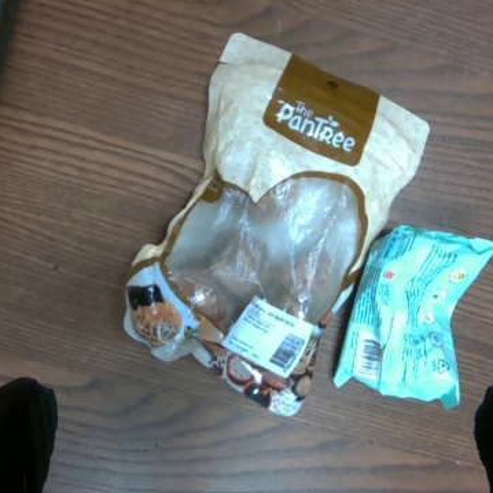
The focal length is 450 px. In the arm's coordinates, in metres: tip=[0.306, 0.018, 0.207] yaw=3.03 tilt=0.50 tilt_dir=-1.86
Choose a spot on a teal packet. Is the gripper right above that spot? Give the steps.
Teal packet: at (427, 264)
Spot straight below the gripper: (232, 312)
Error right in the picture ≈ 0.125 m
Error up in the picture ≈ 0.030 m
Picture right, in the arm's axes = (cos(yaw), sin(yaw)) = (cos(3.03), sin(3.03)) = (-0.994, 0.111)
Picture up, in the arm's axes = (-sin(yaw), cos(yaw)) = (-0.111, -0.994)
Move = error right × picture right + error up × picture up = 0.125 × (-0.994, 0.111) + 0.030 × (-0.111, -0.994) = (-0.128, -0.016) m
New position = tip + move = (0.306, 0.018) + (-0.128, -0.016) = (0.178, 0.002) m
Length of the move = √((-0.128)² + (-0.016)²) = 0.129 m
Lined up (within 0.02 m)? 0.129 ≥ 0.02, so no
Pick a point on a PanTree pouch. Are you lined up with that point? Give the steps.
PanTree pouch: at (238, 287)
Spot straight below the gripper: (232, 312)
Error right in the picture ≈ 0.003 m
Error up in the picture ≈ 0.015 m
Picture right, in the arm's axes = (cos(yaw), sin(yaw)) = (cos(3.03), sin(3.03)) = (-0.994, 0.111)
Picture up, in the arm's axes = (-sin(yaw), cos(yaw)) = (-0.111, -0.994)
Move = error right × picture right + error up × picture up = 0.003 × (-0.994, 0.111) + 0.015 × (-0.111, -0.994) = (-0.005, -0.015) m
New position = tip + move = (0.306, 0.018) + (-0.005, -0.015) = (0.301, 0.003) m
Length of the move = √((-0.005)² + (-0.015)²) = 0.016 m
Lined up (within 0.02 m)? 0.016 < 0.02, so yes
